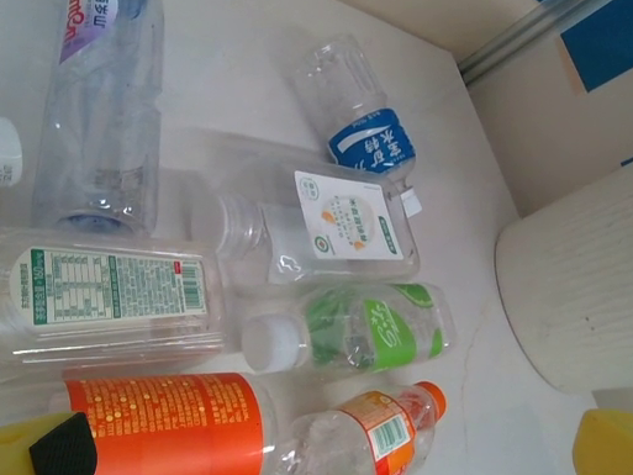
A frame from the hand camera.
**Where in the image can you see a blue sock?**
can't see any blue sock

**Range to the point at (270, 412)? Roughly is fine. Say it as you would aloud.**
twenty-one centimetres

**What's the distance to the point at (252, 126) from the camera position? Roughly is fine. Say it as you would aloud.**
thirty-seven centimetres

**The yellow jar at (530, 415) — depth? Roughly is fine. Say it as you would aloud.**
yellow jar not visible

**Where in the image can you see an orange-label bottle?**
(162, 452)

